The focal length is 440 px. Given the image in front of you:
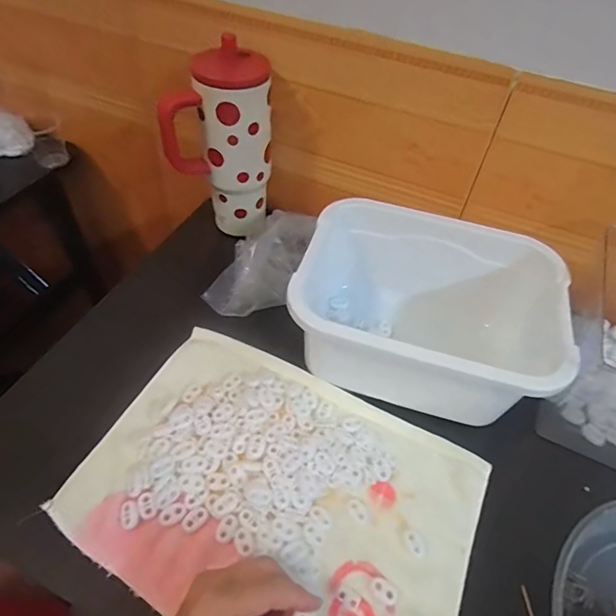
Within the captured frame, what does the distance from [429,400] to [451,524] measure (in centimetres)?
11.4

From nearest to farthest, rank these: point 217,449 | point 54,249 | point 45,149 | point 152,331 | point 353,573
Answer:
point 353,573 → point 217,449 → point 152,331 → point 45,149 → point 54,249

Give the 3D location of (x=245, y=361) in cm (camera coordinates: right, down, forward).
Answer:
(-6.9, 6.0, 48.8)

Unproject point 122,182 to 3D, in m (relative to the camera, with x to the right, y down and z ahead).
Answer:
(-0.343, -0.232, 0.810)

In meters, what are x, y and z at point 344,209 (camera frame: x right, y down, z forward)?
(0.039, -0.105, 0.468)

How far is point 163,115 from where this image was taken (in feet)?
1.539

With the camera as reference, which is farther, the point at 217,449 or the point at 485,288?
the point at 485,288

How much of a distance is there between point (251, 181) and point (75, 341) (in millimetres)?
278

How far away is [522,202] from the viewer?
0.498 m

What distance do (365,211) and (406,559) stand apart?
0.335m

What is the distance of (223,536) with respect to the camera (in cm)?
36.4

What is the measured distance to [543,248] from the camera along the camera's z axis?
0.438m

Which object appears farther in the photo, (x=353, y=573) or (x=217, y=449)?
(x=217, y=449)

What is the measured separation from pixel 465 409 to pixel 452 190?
257 millimetres

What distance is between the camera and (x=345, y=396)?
459 mm

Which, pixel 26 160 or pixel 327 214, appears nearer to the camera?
pixel 327 214

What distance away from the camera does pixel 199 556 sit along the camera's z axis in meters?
0.355

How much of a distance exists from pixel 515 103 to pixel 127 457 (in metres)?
0.502

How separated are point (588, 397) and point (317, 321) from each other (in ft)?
1.008

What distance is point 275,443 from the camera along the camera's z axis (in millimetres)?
410

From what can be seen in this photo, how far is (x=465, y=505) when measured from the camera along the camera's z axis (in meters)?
0.389

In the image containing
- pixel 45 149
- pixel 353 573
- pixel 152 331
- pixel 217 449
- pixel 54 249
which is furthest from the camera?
pixel 54 249

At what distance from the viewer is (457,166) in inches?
19.53
